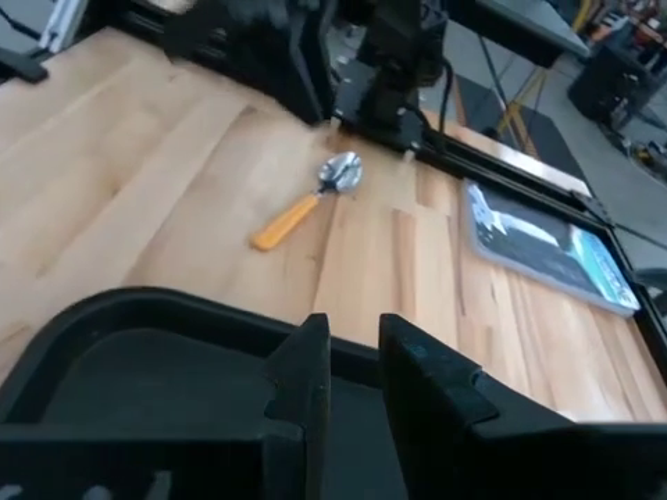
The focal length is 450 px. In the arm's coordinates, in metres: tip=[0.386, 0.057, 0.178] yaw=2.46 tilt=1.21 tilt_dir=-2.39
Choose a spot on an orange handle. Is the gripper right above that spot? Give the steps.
Orange handle: at (266, 240)
Going straight down, the gripper lands: below the picture
Error right in the picture ≈ 0.010 m
Error up in the picture ≈ 0.229 m
Picture right, in the arm's axes = (cos(yaw), sin(yaw)) = (cos(2.46), sin(2.46)) = (-0.777, 0.630)
Picture up, in the arm's axes = (-sin(yaw), cos(yaw)) = (-0.630, -0.777)
Move = error right * picture right + error up * picture up = 0.010 * (-0.777, 0.630) + 0.229 * (-0.630, -0.777) = (-0.152, -0.172) m
New position = tip + move = (0.386, 0.057) + (-0.152, -0.172) = (0.234, -0.115) m
Distance to move = sqrt((-0.152)^2 + (-0.172)^2) = 0.230 m
Lined up (within 0.02 m)? 0.230 >= 0.02, so no
